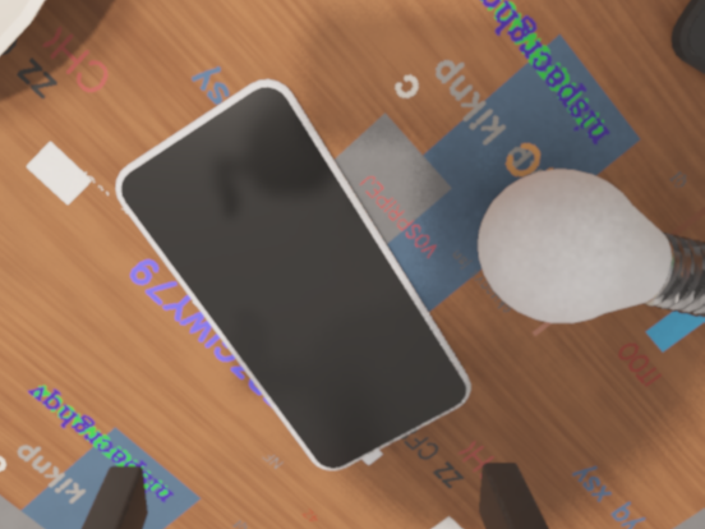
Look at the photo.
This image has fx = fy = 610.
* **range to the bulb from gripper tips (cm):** 11.0
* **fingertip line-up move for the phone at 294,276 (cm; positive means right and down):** -0.5, -0.2
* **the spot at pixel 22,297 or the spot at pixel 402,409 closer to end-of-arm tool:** spot at pixel 402,409
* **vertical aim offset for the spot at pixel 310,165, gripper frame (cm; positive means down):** -4.3
